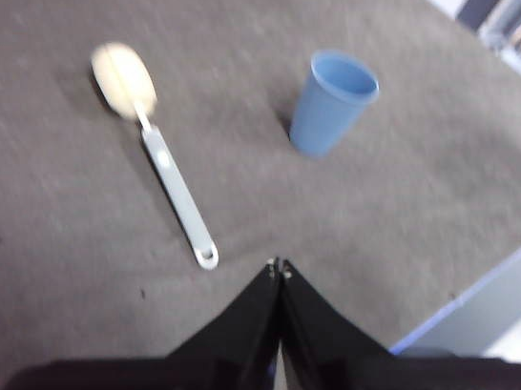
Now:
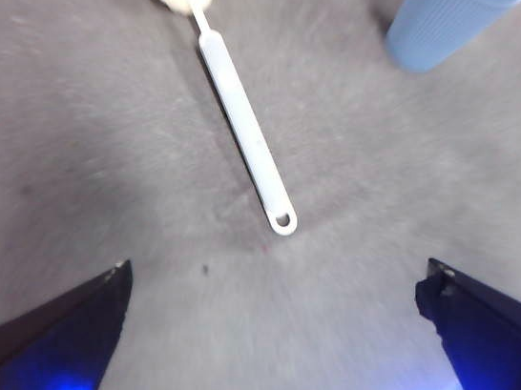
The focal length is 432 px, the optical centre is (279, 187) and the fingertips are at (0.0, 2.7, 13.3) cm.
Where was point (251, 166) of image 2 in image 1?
[182, 219]
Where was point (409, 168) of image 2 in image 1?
[309, 219]
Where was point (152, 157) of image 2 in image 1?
[102, 215]
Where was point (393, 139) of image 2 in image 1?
[296, 200]
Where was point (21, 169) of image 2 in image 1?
out of view
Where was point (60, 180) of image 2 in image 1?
[28, 232]
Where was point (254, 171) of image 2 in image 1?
[184, 223]
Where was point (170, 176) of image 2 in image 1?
[115, 228]
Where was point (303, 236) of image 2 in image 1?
[224, 268]
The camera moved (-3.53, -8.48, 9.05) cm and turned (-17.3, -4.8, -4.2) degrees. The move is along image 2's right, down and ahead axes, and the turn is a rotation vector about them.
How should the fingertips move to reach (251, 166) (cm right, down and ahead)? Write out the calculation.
In image 1: (182, 219)
Lens distortion: small
Without the rotation = (182, 219) rotated by (17.3, 4.8, 4.2) degrees = (220, 81)
Shift in y = 81 - 166 = -85 px
Pixels from centre = 81 - 187 = -106 px
Depth = (focal length · move down - pixels from centre · move ahead) / shift = (432 · (-8.48) - (-106) · 9.05) / (-85) = (-3663.36 - (-959.3)) / (-85) = -2704.06 / (-85) = 31.8 cm
Right of the camera = (x - centre x) · depth / focal length = (251 - 279) · 31.8 / 432 = -2.1 cm
Down from the camera = (y - centre y) · depth / focal length = (166 - 187) · 31.8 / 432 = -1.5 cm
Offset = (right, down, depth) - fingertips = (-2.1, -1.5, 31.8) - (0.0, 2.7, 13.3) = (-2.1, -4.2, 18.5) cm
Would closing now pinch that exact spot? no
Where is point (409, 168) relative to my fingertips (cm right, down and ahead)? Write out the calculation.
In image 1: (309, 219)
Lens distortion: small
Without the rotation = (309, 219) rotated by (17.3, 4.8, 4.2) degrees = (349, 90)
Shift in y = 90 - 168 = -78 px
Pixels from centre = 90 - 187 = -97 px
Depth = (focal length · move down - pixels from centre · move ahead) / shift = (432 · (-8.48) - (-97) · 9.05) / (-78) = (-3663.36 - (-877.85)) / (-78) = -2785.51 / (-78) = 35.7 cm
Right of the camera = (x - centre x) · depth / focal length = (409 - 279) · 35.7 / 432 = 10.7 cm
Down from the camera = (y - centre y) · depth / focal length = (168 - 187) · 35.7 / 432 = -1.6 cm
Offset = (right, down, depth) - fingertips = (10.7, -1.6, 35.7) - (0.0, 2.7, 13.3) = (10.7, -4.3, 22.4) cm
Would closing now pinch that exact spot? no
